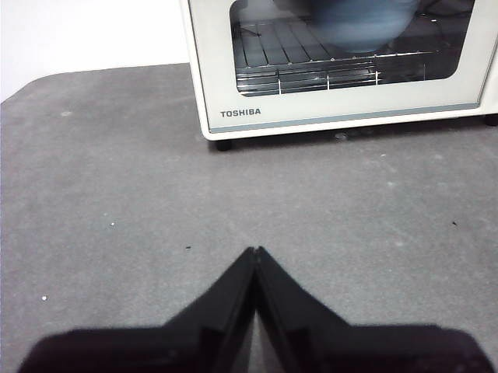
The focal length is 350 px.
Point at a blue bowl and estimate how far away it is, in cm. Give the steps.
Location: (359, 26)
Edges: (315, 26), (406, 26)
Apparent size = 406 - 315 = 91 px
Actual size: about 8.5 cm
Distance from the camera = focal length * actual size / apparent size = 350 * 8.5 / 91 = 32.7 cm
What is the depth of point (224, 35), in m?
0.316
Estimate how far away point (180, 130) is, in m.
0.461
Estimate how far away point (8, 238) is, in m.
0.312
